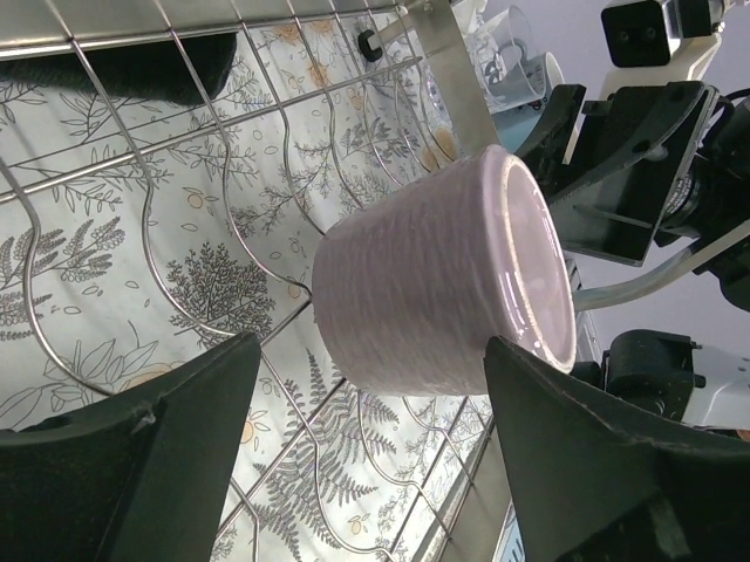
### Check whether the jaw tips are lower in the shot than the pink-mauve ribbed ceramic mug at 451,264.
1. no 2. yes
2

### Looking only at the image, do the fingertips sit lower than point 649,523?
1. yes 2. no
2

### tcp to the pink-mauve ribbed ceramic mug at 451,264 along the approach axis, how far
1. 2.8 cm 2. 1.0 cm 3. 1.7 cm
1

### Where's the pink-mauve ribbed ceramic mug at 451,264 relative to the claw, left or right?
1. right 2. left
1

